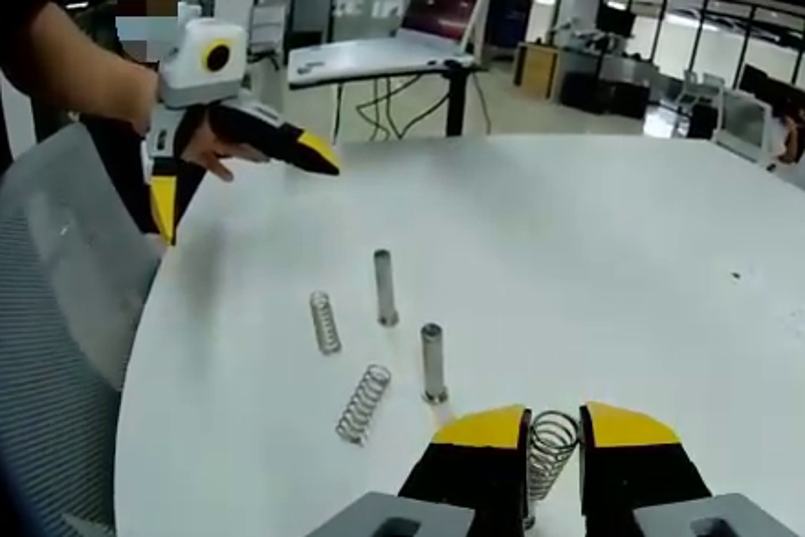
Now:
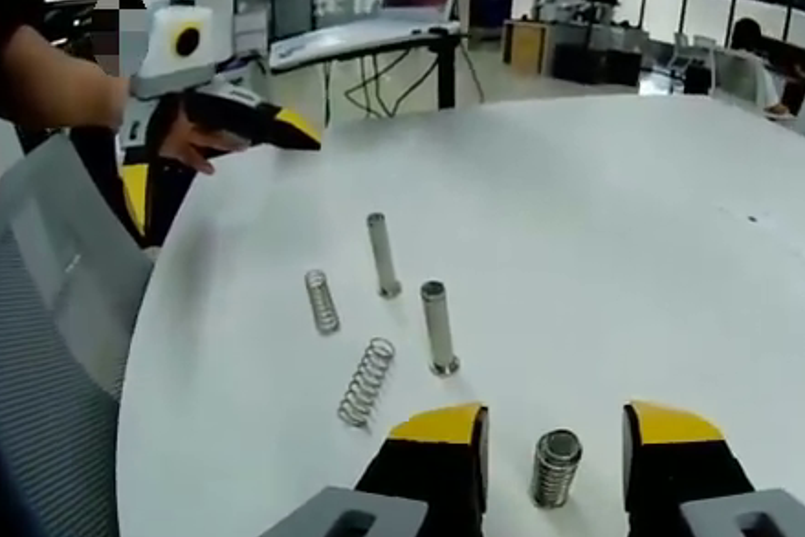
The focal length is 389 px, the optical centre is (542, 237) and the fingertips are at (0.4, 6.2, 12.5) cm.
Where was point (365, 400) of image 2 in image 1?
[361, 419]
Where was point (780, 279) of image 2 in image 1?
[757, 337]
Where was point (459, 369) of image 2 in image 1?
[447, 399]
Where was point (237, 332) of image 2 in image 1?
[243, 342]
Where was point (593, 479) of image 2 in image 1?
[555, 510]
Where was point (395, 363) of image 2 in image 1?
[390, 388]
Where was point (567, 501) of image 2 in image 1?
[534, 524]
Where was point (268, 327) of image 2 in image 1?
[273, 340]
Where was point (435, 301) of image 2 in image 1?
[433, 342]
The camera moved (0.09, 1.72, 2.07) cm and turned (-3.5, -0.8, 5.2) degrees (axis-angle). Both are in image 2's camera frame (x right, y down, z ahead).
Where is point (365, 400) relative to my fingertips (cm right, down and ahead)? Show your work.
Same point in image 1: (361, 419)
Lens distortion: too large to triangulate
Depth ≈ 17.6 cm
Right of the camera ≈ -9.3 cm
Down from the camera ≈ 8.6 cm
Offset = (right, down, depth) − fingertips = (-9.3, 8.6, 17.6) − (0.4, 6.2, 12.5) = (-9.7, 2.4, 5.1) cm
Would the fingertips close on that exact spot? no
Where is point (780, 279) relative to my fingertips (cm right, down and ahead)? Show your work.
Same point in image 1: (757, 337)
Lens distortion: too large to triangulate
Depth ≈ 29.3 cm
Right of the camera ≈ 20.8 cm
Down from the camera ≈ 3.6 cm
Offset = (right, down, depth) − fingertips = (20.8, 3.6, 29.3) − (0.4, 6.2, 12.5) = (20.4, -2.6, 16.8) cm
Would the fingertips close on that exact spot? no
